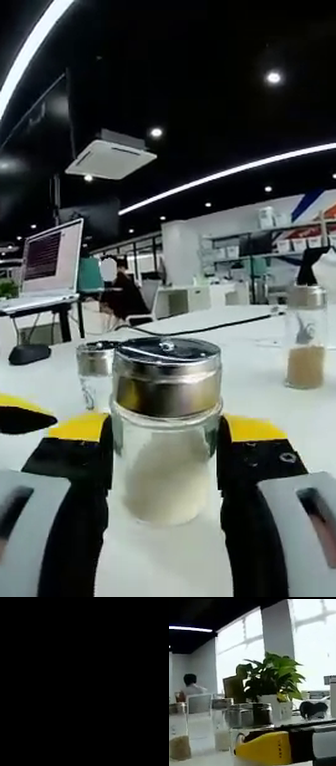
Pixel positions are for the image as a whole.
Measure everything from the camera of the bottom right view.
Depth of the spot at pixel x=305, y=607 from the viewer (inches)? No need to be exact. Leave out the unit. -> 104
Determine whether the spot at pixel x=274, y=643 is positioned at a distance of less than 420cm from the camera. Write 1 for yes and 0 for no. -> 1
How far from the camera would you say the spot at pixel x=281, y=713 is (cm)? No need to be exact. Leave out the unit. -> 89
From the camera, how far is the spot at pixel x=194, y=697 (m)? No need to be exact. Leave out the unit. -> 2.57
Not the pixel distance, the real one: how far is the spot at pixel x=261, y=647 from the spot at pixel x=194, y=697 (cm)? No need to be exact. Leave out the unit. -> 155
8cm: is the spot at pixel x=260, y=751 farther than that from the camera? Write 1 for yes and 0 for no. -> 1
